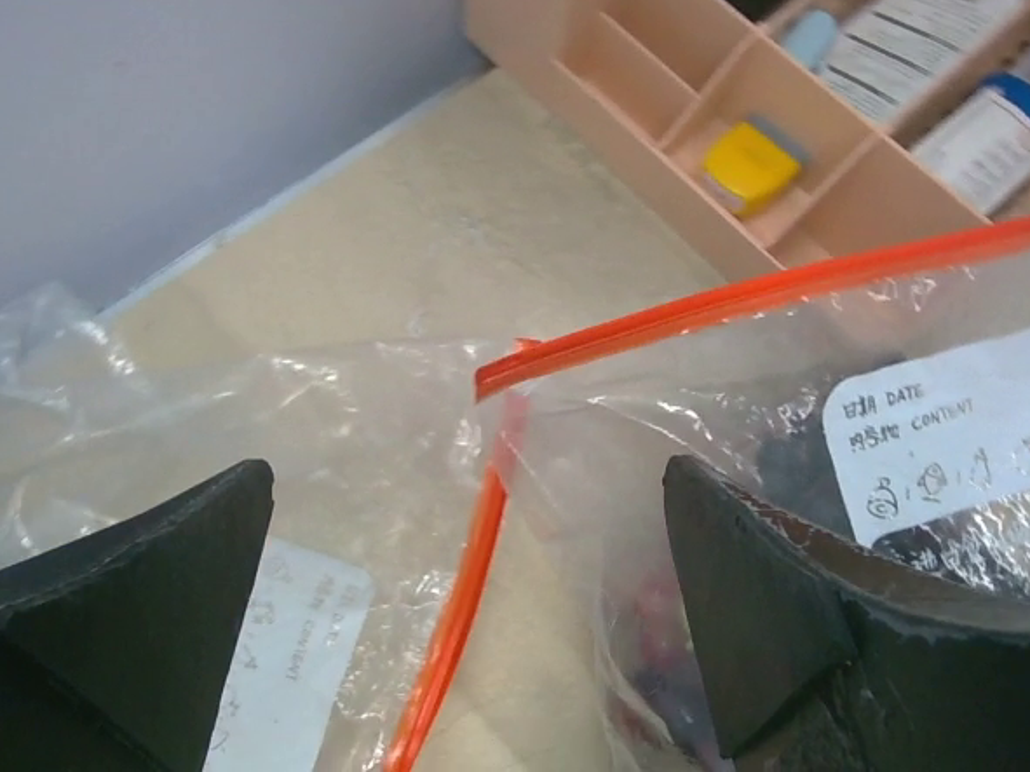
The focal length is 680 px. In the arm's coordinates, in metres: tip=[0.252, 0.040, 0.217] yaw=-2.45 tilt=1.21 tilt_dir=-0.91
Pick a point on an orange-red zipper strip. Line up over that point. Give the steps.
Orange-red zipper strip: pixel (757, 293)
Where the gripper would land: (451, 555)
Error right in the image ≈ 0.092 m
Error up in the image ≈ 0.067 m
Image right, in the arm's axes = (cos(yaw), sin(yaw)) = (cos(-2.45), sin(-2.45)) = (-0.770, -0.638)
Image up, in the arm's axes = (-sin(yaw), cos(yaw)) = (0.638, -0.770)
Move = error right * image right + error up * image up = 0.092 * (-0.770, -0.638) + 0.067 * (0.638, -0.770) = (-0.028, -0.110) m
Target = tip + move = (0.252, 0.040) + (-0.028, -0.110) = (0.224, -0.070) m
Length of the move = sqrt((-0.028)^2 + (-0.110)^2) = 0.114 m
Lined up to begin with (within 0.02 m)? 0.114 >= 0.02, so no
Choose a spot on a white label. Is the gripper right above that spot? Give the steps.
White label: pixel (940, 426)
Where the gripper would land: (451, 555)
Error right in the image ≈ 0.162 m
Error up in the image ≈ 0.031 m
Image right, in the arm's axes = (cos(yaw), sin(yaw)) = (cos(-2.45), sin(-2.45)) = (-0.770, -0.638)
Image up, in the arm's axes = (-sin(yaw), cos(yaw)) = (0.638, -0.770)
Move = error right * image right + error up * image up = 0.162 * (-0.770, -0.638) + 0.031 * (0.638, -0.770) = (-0.105, -0.127) m
Target = tip + move = (0.252, 0.040) + (-0.105, -0.127) = (0.147, -0.087) m
Length of the move = sqrt((-0.105)^2 + (-0.127)^2) = 0.165 m
Lined up (within 0.02 m)? 0.165 >= 0.02, so no
